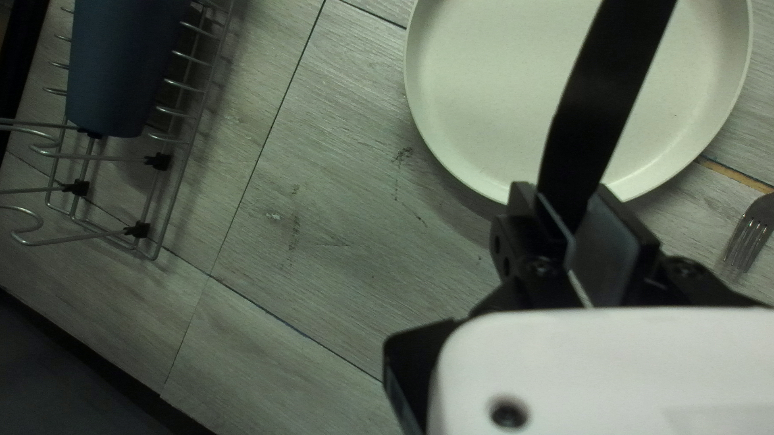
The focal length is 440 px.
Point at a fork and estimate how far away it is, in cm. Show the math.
Location: (750, 230)
Endpoints: (737, 225), (765, 243)
Apparent size = √((765 - 737)² + (243 - 225)²) = 33 px
True size ≈ 2.5 cm
Depth = focal length · true size / apparent size = 440 · 2.5 / 33 = 33.3 cm
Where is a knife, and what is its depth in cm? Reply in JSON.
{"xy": [596, 112], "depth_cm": 12.9}
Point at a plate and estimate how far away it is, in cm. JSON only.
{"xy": [484, 97], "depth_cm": 38.0}
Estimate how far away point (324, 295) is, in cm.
44.6
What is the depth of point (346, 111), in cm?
42.0
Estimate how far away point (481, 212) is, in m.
0.40
